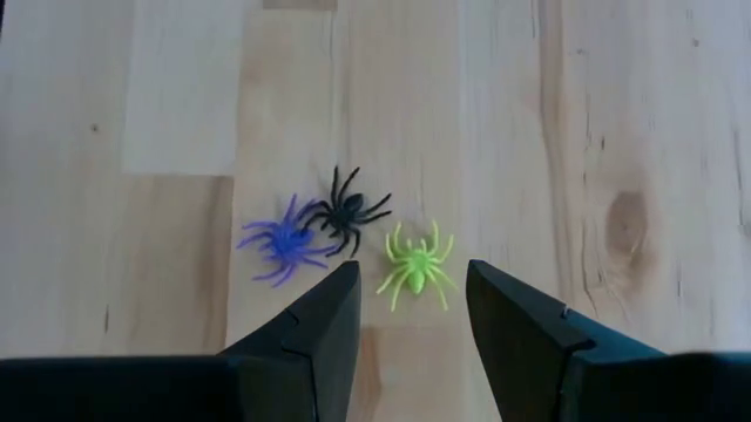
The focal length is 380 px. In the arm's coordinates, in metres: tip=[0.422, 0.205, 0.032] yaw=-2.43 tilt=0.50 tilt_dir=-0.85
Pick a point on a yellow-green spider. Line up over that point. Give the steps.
Yellow-green spider: pixel (415, 259)
Going straight down, the gripper lands at: (411, 273)
Error right in the picture ≈ 0.002 m
Error up in the picture ≈ 0.005 m
Picture right, in the arm's axes = (cos(yaw), sin(yaw)) = (cos(-2.43), sin(-2.43)) = (-0.757, -0.653)
Picture up, in the arm's axes = (-sin(yaw), cos(yaw)) = (0.653, -0.757)
Move = error right × picture right + error up × picture up = 0.002 × (-0.757, -0.653) + 0.005 × (0.653, -0.757) = (0.002, -0.005) m
Target = tip + move = (0.422, 0.205) + (0.002, -0.005) = (0.424, 0.200) m
Length of the move = √(0.002² + (-0.005)²) = 0.005 m
Lined up before moving (within 0.02 m)? 0.005 < 0.02, so yes
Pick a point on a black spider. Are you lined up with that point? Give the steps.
Black spider: pixel (343, 215)
Going straight down, the gripper lands at: (411, 273)
Error right in the picture ≈ -0.026 m
Error up in the picture ≈ 0.022 m
Picture right, in the arm's axes = (cos(yaw), sin(yaw)) = (cos(-2.43), sin(-2.43)) = (-0.757, -0.653)
Picture up, in the arm's axes = (-sin(yaw), cos(yaw)) = (0.653, -0.757)
Move = error right × picture right + error up × picture up = -0.026 × (-0.757, -0.653) + 0.022 × (0.653, -0.757) = (0.034, 0.000) m
Target = tip + move = (0.422, 0.205) + (0.034, 0.000) = (0.456, 0.205) m
Length of the move = √(0.034² + 0.000²) = 0.034 m
Lined up (within 0.02 m)? 0.034 ≥ 0.02, so no
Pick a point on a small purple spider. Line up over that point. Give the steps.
Small purple spider: pixel (290, 238)
Going straight down, the gripper lands at: (411, 273)
Error right in the picture ≈ -0.046 m
Error up in the picture ≈ 0.013 m
Picture right, in the arm's axes = (cos(yaw), sin(yaw)) = (cos(-2.43), sin(-2.43)) = (-0.757, -0.653)
Picture up, in the arm's axes = (-sin(yaw), cos(yaw)) = (0.653, -0.757)
Move = error right × picture right + error up × picture up = -0.046 × (-0.757, -0.653) + 0.013 × (0.653, -0.757) = (0.043, 0.020) m
Target = tip + move = (0.422, 0.205) + (0.043, 0.020) = (0.465, 0.225) m
Length of the move = √(0.043² + 0.020²) = 0.047 m
Lined up before moving (within 0.02 m)? 0.047 ≥ 0.02, so no
